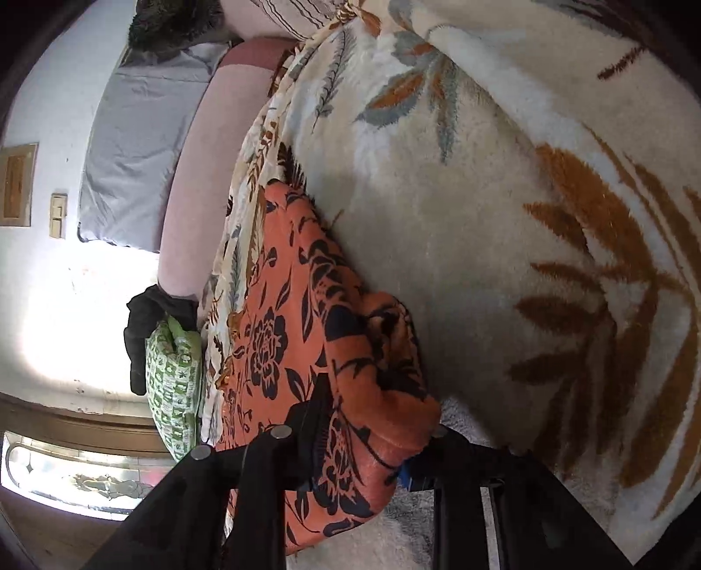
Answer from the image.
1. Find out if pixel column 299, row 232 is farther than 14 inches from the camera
No
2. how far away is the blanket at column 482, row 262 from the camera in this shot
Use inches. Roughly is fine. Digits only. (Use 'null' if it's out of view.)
3
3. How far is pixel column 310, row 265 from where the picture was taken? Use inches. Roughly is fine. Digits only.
5
